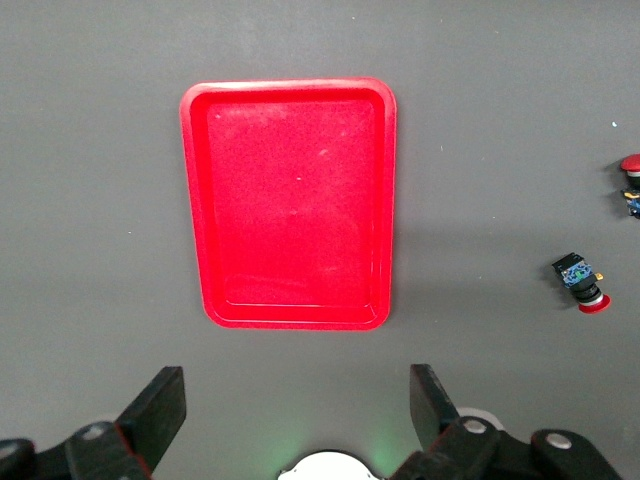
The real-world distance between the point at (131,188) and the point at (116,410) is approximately 39.3 centimeters.
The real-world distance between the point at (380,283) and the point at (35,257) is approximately 51.8 centimeters.
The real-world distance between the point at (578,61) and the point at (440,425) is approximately 50.6 centimeters.
